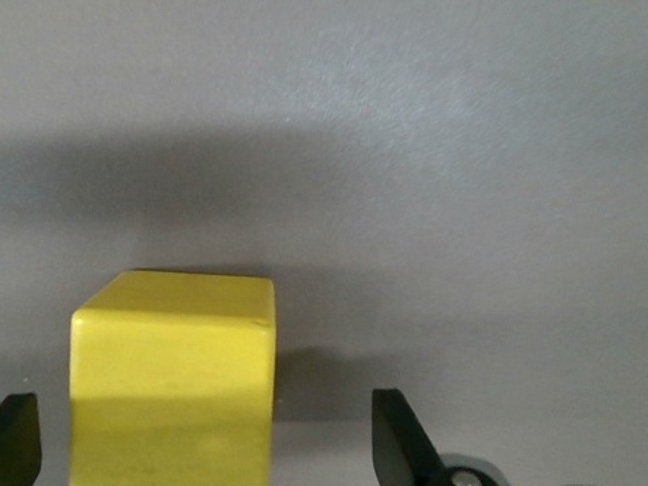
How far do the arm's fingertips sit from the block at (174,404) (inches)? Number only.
1.1
